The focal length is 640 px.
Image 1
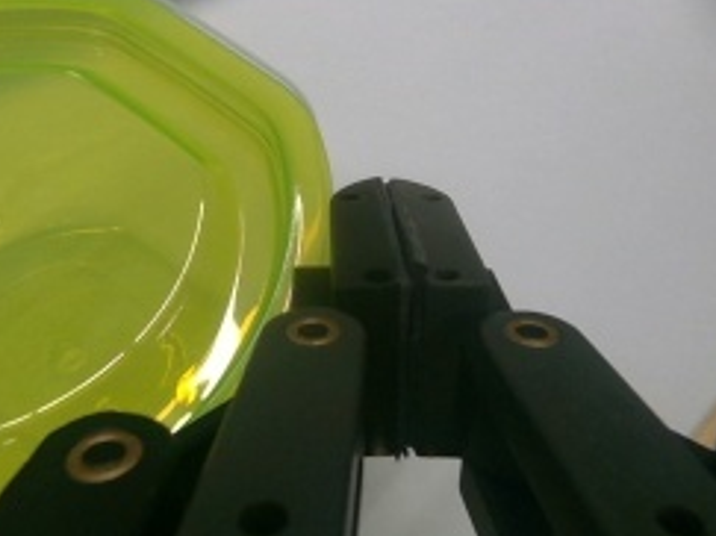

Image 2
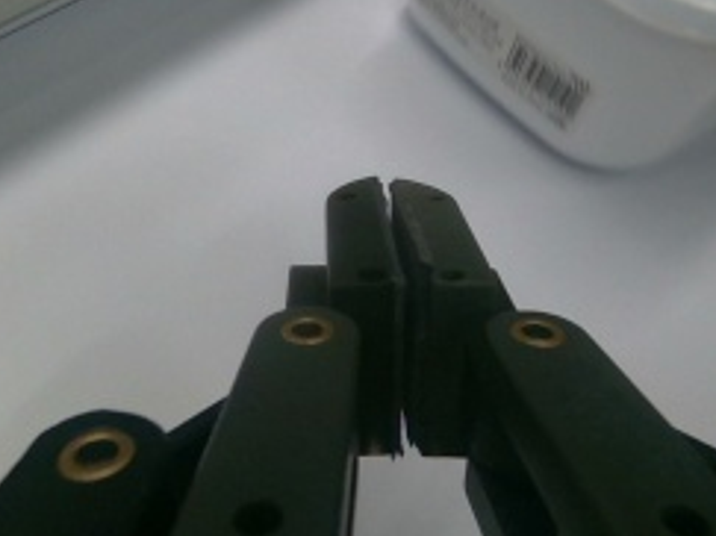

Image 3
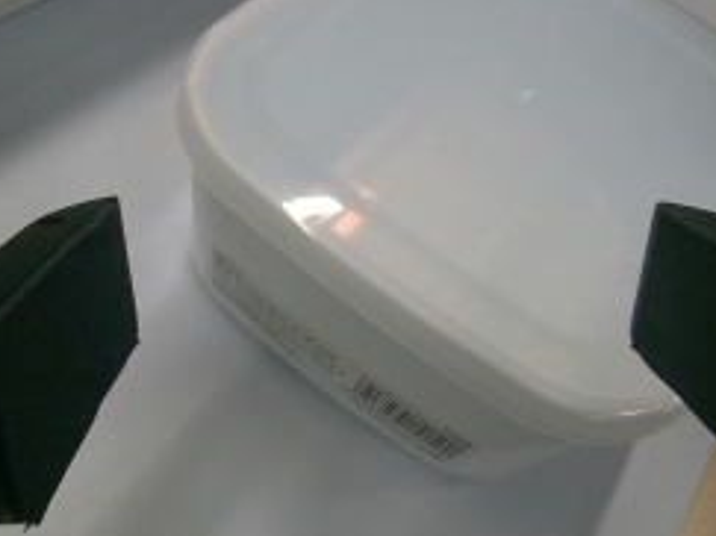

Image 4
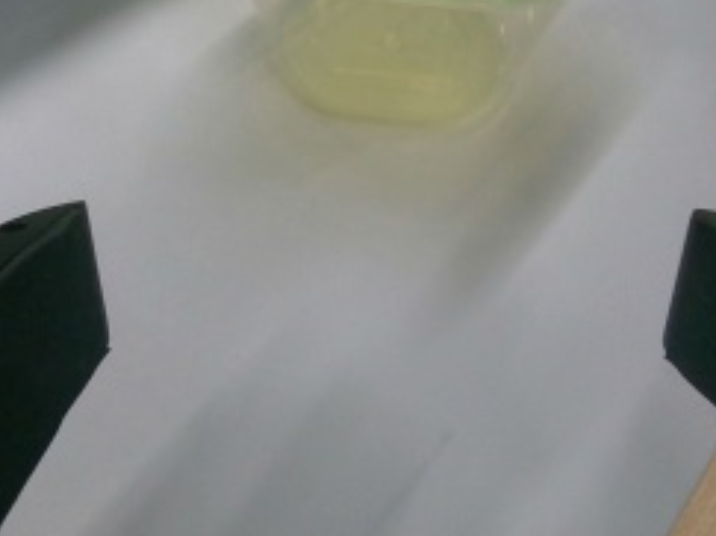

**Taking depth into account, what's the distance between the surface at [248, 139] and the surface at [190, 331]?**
2.3 inches.

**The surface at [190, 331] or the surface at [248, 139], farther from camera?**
The surface at [248, 139].

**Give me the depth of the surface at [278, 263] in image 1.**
6.1 inches.

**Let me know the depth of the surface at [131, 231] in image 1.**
6.3 inches.

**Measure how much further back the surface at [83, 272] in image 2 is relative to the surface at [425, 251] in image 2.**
2.4 inches.

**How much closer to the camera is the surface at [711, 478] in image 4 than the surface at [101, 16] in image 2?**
2.3 inches.

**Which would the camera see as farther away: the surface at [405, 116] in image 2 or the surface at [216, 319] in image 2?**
The surface at [405, 116] in image 2.

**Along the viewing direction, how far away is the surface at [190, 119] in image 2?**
7.2 inches.

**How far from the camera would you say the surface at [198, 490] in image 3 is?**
5.6 inches.

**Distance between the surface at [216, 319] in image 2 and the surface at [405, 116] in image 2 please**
3.5 inches.

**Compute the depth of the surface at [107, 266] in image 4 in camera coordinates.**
5.9 inches.

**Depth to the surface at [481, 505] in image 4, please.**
5.1 inches.

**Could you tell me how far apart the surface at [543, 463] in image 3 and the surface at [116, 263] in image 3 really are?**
4.8 inches.

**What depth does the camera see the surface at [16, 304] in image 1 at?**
5.5 inches.

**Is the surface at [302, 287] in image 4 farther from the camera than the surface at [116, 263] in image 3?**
Yes.

